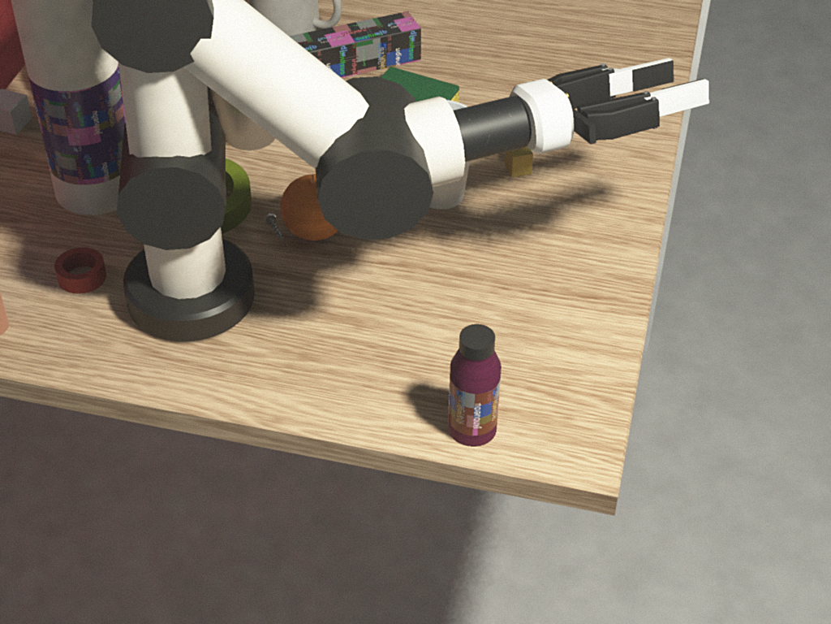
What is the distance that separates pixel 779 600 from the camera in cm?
197.5

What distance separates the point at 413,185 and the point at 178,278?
0.279 metres

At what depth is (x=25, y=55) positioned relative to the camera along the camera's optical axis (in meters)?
1.304

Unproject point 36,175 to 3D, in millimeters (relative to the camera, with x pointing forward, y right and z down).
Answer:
(1464, -406, -146)

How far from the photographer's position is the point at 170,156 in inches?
45.74

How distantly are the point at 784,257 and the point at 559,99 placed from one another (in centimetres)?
147.8

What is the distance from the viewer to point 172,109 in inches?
44.51

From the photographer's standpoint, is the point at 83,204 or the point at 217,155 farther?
the point at 83,204

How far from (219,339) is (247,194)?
7.39 inches

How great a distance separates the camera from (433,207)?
4.686 feet

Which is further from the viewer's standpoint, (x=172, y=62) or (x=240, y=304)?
(x=240, y=304)

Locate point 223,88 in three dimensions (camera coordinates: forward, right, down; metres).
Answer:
(1.092, -0.154, -0.179)

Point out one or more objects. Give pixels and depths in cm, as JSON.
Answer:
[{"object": "bolt", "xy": [271, 221], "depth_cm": 140.1}]

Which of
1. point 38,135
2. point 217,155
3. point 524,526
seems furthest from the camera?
point 524,526

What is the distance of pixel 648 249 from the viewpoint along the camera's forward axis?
1386 mm

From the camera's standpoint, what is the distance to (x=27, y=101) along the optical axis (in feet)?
4.987

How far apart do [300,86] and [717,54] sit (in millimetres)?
2078

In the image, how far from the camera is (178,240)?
1208mm
